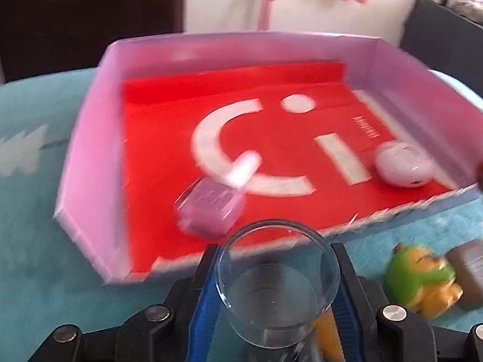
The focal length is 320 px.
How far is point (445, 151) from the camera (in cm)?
29.2
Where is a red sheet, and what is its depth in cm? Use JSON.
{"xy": [163, 109], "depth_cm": 29.3}
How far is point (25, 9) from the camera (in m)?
0.740
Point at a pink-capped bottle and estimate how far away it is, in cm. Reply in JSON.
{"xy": [209, 209], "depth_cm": 18.3}
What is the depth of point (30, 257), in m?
0.158
